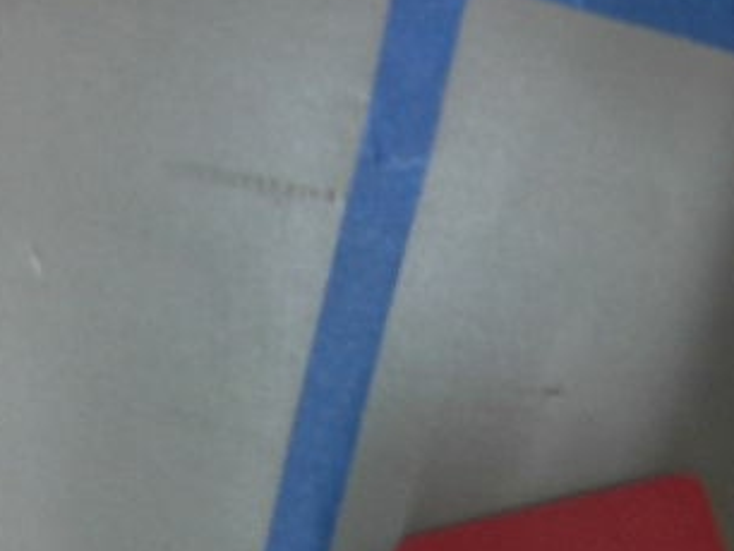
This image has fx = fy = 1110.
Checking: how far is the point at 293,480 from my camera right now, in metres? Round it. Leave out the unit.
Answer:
0.17
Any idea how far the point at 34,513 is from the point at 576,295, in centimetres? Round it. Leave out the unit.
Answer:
9
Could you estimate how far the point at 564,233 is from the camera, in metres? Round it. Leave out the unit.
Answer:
0.16
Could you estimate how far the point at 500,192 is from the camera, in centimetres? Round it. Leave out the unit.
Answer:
16
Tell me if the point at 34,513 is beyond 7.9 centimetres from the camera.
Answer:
Yes
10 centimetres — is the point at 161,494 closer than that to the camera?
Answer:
No
